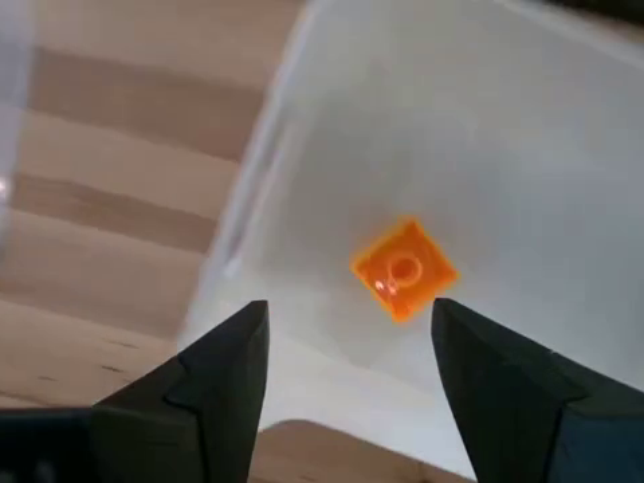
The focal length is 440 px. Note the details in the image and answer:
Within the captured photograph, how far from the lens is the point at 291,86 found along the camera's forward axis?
19.1 centimetres

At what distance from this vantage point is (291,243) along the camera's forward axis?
7.91 inches

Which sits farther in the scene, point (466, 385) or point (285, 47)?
point (285, 47)

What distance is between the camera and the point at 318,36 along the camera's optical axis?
0.19 meters

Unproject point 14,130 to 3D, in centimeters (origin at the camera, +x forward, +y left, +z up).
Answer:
(19.2, 13.9, 5.0)

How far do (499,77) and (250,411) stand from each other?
0.17 metres

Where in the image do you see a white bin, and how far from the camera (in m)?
(574, 189), 0.196 m

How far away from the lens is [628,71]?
0.19 meters

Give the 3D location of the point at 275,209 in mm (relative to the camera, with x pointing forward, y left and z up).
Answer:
(198, 21, 14)

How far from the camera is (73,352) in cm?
20.4

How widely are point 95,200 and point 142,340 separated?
0.07 m

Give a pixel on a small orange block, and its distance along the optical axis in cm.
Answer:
(403, 270), 17.7 cm

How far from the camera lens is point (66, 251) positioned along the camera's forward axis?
19.9 cm

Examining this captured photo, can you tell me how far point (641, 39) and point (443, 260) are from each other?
13.1cm

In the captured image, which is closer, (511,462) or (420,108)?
(511,462)

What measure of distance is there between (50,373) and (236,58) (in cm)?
17.3

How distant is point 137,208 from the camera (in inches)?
7.76

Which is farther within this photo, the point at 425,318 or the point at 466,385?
the point at 425,318

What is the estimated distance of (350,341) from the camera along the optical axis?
8.15 inches
